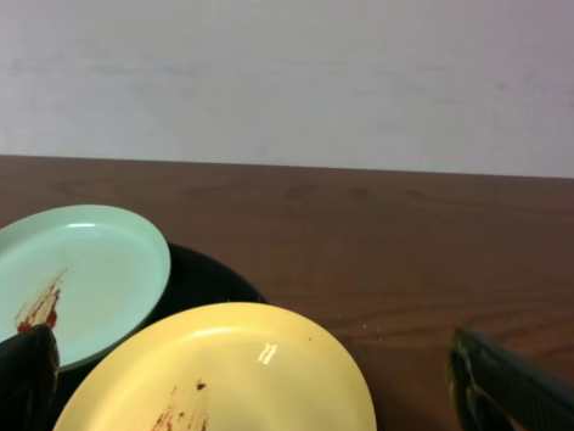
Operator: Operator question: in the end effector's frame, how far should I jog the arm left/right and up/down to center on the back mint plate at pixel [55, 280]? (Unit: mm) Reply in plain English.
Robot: The sideways and vertical offset from the gripper's axis to the back mint plate at pixel [55, 280] is 166 millimetres left and 118 millimetres down.
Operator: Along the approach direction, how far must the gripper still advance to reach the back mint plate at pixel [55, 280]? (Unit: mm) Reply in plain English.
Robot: Counting only the direction the gripper points, the back mint plate at pixel [55, 280] is ahead of the jaw tips by 211 millimetres.
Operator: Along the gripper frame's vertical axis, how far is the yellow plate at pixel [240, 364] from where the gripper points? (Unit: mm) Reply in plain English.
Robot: The up/down move of the end effector in its own frame that lines it up with the yellow plate at pixel [240, 364] is 123 millimetres down.
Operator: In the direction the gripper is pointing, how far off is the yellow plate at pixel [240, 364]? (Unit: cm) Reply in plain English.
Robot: The along-axis distance from the fingertips to the yellow plate at pixel [240, 364] works out to 12.3 centimetres.
